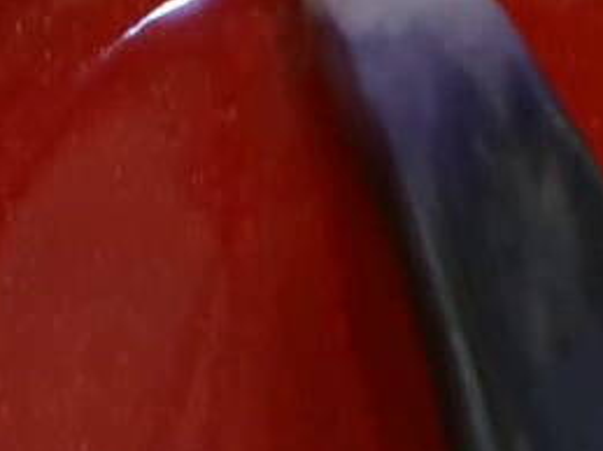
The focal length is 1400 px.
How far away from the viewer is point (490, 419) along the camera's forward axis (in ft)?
0.633

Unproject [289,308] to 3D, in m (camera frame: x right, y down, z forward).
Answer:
(-0.002, 0.014, 0.240)

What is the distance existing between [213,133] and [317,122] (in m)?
0.019

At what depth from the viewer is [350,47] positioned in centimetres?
22.9

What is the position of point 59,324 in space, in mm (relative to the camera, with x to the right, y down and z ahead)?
(-41, 17, 239)

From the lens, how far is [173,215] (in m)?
0.247

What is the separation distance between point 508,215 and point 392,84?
0.030 metres

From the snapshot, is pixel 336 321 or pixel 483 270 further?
pixel 336 321

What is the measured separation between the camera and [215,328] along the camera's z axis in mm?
239

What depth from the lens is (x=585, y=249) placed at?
0.668 ft

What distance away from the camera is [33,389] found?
235 millimetres

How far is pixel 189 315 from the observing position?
24.0 cm

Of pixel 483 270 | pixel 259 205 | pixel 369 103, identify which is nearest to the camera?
pixel 483 270

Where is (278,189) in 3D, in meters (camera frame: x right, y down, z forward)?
(-0.004, -0.006, 0.249)

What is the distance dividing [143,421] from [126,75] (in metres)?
0.065

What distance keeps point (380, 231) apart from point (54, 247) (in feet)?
0.186

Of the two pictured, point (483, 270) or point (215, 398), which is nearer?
point (483, 270)

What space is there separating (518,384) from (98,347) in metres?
0.078

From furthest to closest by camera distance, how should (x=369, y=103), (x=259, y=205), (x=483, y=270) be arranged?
(x=259, y=205) > (x=369, y=103) > (x=483, y=270)

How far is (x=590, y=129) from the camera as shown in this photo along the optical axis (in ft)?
0.822

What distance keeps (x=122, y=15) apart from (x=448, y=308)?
0.303 ft

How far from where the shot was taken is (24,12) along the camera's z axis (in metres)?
0.252
